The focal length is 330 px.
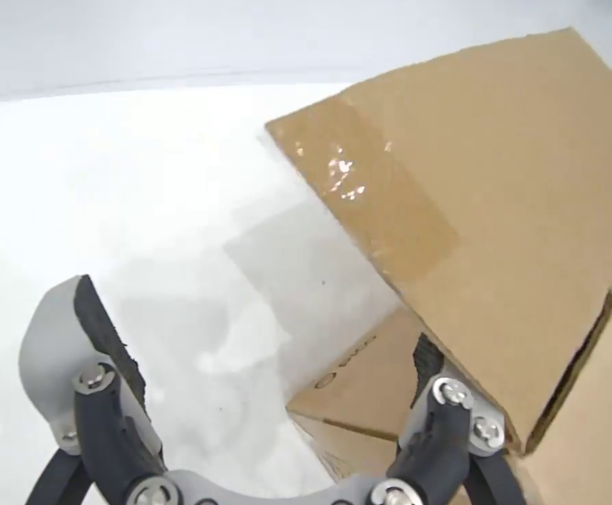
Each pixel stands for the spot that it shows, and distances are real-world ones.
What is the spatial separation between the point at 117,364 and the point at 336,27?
1.740 meters

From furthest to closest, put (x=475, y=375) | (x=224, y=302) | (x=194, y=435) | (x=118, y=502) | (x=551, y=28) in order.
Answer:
(x=551, y=28) > (x=224, y=302) > (x=194, y=435) > (x=475, y=375) > (x=118, y=502)

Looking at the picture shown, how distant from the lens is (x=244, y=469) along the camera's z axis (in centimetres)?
19.4

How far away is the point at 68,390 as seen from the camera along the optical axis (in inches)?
2.86

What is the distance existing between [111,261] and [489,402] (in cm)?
21.2

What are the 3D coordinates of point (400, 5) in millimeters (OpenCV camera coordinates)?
(473, -1248, 1781)

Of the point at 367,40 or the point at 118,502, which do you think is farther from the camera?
the point at 367,40

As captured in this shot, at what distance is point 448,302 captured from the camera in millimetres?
98

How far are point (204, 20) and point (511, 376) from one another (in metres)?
1.456

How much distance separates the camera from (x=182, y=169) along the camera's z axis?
9.70 inches

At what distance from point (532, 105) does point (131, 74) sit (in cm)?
114.9

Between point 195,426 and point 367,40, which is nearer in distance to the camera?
point 195,426

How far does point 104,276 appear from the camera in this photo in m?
0.196

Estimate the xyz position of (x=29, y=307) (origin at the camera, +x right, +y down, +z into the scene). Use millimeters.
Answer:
(-163, 31, 171)

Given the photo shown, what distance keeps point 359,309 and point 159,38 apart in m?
1.225

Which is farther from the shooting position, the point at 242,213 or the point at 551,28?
the point at 551,28

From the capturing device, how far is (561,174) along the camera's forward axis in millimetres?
149

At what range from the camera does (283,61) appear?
1296 millimetres

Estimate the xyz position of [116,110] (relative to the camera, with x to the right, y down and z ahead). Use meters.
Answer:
(-0.141, -0.107, 0.238)

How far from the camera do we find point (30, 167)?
0.198 meters

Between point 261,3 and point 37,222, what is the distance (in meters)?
1.507

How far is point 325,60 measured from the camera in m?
1.400

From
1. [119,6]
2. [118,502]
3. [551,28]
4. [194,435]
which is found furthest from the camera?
[551,28]
